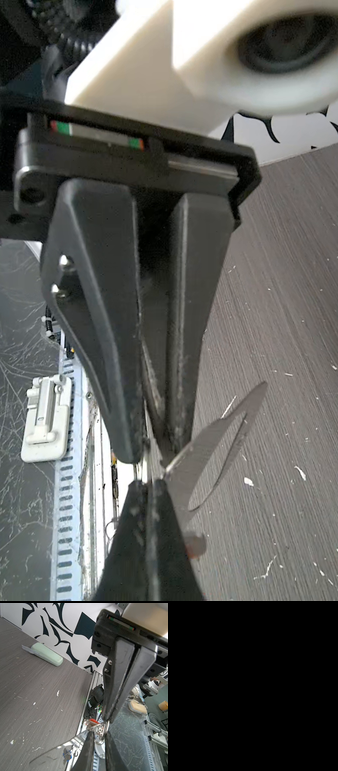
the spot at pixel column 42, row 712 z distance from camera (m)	0.430
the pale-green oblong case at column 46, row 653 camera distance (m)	0.585
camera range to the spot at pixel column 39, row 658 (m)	0.597
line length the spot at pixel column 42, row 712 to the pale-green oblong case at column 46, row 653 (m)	0.324
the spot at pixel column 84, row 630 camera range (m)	0.612
